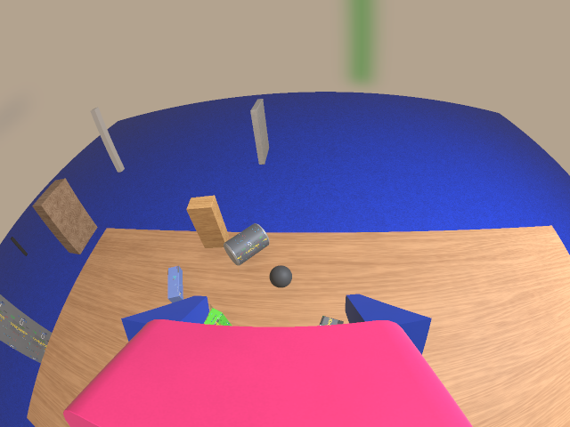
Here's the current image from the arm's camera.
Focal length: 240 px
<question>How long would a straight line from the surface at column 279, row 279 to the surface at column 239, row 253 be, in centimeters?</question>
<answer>roughly 12.9 centimeters</answer>
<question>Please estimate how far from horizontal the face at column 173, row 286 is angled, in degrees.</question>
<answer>roughly 0 degrees</answer>
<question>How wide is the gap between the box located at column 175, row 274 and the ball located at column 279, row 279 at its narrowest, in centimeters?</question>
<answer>roughly 24.1 centimeters</answer>
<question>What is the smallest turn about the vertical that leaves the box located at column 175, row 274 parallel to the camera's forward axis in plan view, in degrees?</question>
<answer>roughly 12 degrees</answer>
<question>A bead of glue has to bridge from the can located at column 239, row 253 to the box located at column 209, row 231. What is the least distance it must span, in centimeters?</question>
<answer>roughly 2.5 centimeters</answer>
